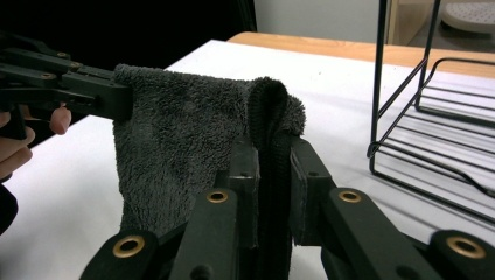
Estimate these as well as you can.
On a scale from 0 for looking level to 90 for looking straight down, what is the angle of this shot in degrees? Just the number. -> 40
